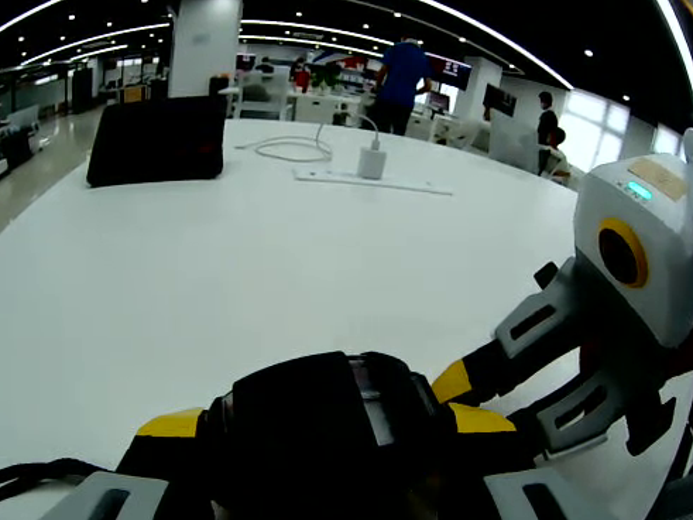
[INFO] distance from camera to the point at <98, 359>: 0.140 metres
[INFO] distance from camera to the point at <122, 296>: 0.190 metres
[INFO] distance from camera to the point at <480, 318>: 0.250 metres
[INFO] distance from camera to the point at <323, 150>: 0.639 metres
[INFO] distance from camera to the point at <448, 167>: 0.764 metres
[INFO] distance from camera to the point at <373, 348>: 0.204 metres
